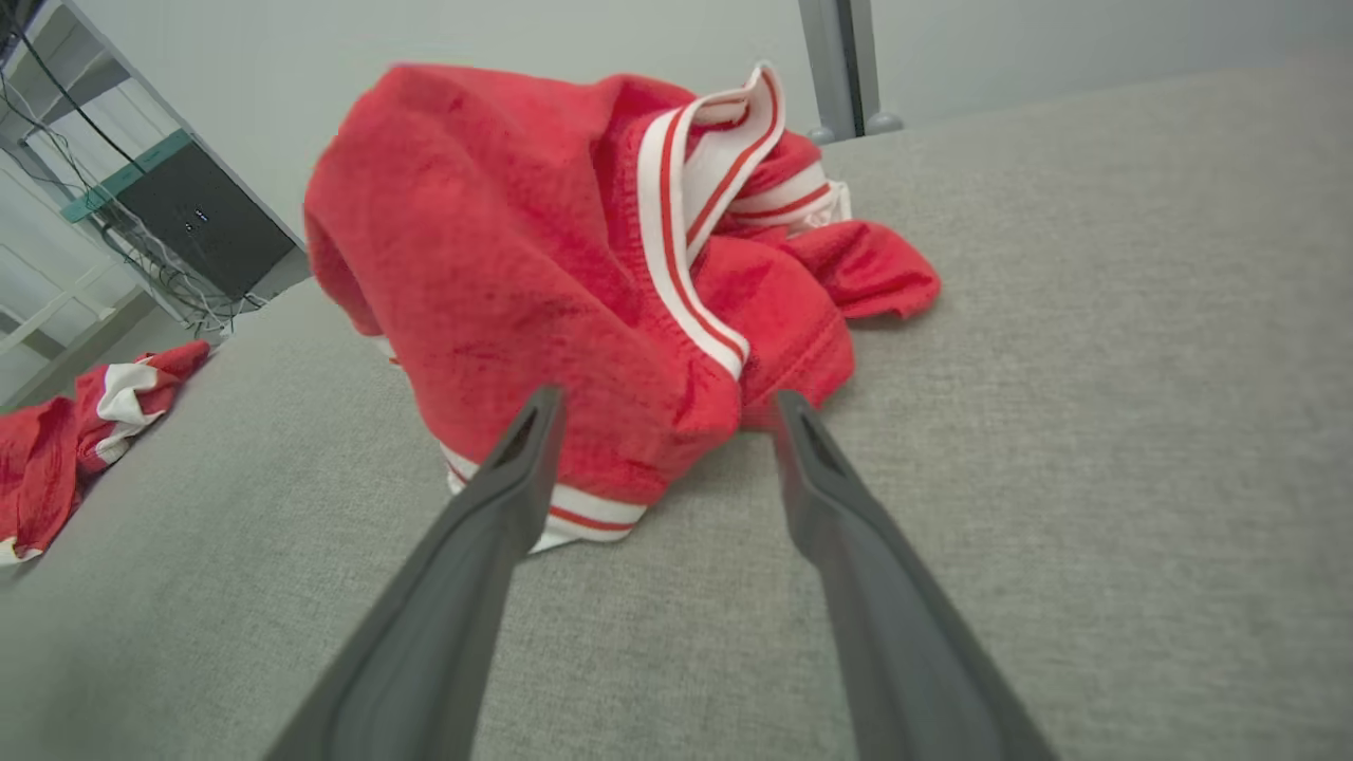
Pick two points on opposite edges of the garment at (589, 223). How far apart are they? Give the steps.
Real size: about 12.7 cm
Edges: (487, 70), (730, 436)
Apparent size = sqrt((730 - 487)^2 + (436 - 70)^2) = 439 px
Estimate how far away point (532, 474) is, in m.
0.085
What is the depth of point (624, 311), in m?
0.159
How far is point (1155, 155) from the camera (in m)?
0.213
